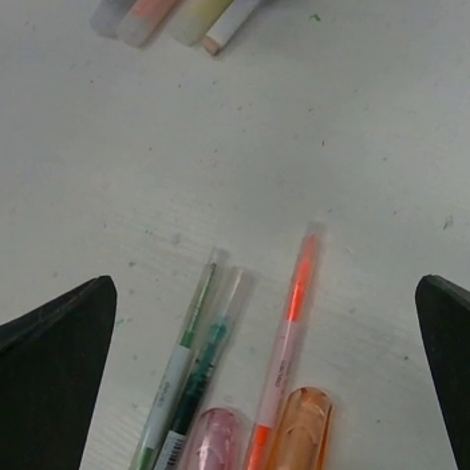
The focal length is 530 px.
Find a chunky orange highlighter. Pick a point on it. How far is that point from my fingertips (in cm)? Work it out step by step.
Where the fingertips would meet: at (264, 272), depth ≈ 14.9 cm
Chunky orange highlighter: at (299, 451), depth ≈ 22.0 cm
Forward = object depth − fingertip depth = 22.0 − 14.9 = 7.1 cm
Right of the fingertips ≈ 1.4 cm
Down from the fingertips ≈ 8.4 cm
Straight-line distance = √(forward² + right² + down²) = √(7.1² + 1.4² + 8.4²) = 11.1 cm
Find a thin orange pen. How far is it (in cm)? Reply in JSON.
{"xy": [292, 327], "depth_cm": 24.9}
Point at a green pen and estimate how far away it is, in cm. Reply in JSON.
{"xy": [182, 355], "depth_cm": 25.9}
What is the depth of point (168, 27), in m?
0.364
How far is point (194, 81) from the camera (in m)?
0.337
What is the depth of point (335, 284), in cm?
25.8
